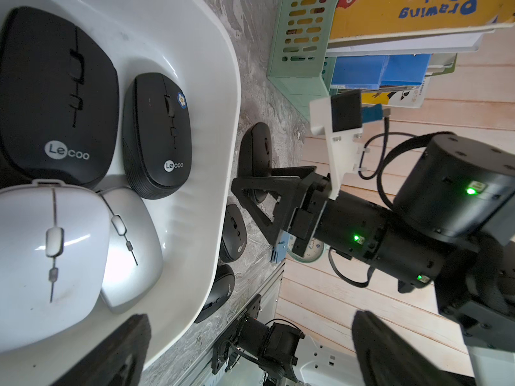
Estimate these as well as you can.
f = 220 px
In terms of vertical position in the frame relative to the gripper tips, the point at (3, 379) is further down.
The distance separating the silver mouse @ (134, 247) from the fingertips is 0.12m.
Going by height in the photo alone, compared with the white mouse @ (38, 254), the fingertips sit lower.
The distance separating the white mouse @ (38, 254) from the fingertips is 0.11m.
